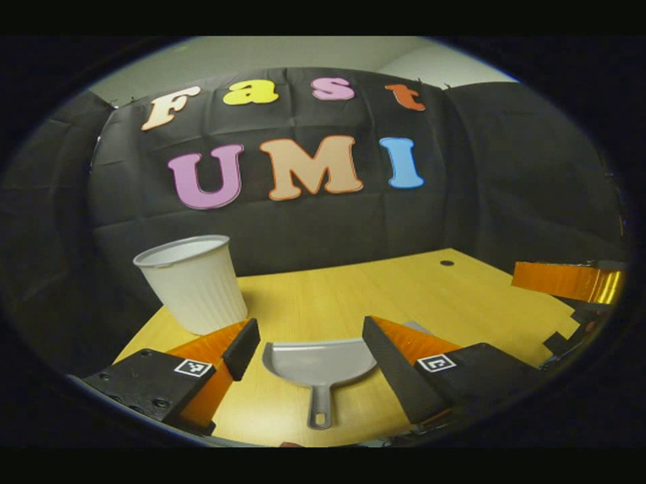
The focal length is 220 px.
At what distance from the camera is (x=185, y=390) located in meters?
0.05

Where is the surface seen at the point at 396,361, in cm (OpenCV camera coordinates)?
(3.7, 6.5, 8.5)

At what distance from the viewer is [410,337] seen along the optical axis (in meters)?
0.10

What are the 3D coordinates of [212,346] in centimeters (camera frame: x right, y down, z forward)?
(-5.8, 6.4, 9.2)

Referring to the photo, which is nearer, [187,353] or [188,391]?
[188,391]

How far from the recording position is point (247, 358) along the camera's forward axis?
0.11m

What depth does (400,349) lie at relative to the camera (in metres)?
0.09

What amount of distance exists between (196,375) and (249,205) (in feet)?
2.01

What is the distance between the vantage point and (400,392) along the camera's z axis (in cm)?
7.2

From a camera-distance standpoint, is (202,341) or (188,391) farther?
(202,341)

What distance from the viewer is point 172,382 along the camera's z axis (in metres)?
0.05

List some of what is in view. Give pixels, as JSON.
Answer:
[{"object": "white ribbed garbage bin", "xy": [193, 282]}, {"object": "wooden desk", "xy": [348, 290]}, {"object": "grey dustpan", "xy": [317, 366]}]

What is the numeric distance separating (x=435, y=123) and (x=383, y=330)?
86.8 cm

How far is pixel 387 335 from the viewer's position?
107mm

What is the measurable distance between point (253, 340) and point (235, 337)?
2.2 centimetres

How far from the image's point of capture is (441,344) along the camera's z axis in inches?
3.52
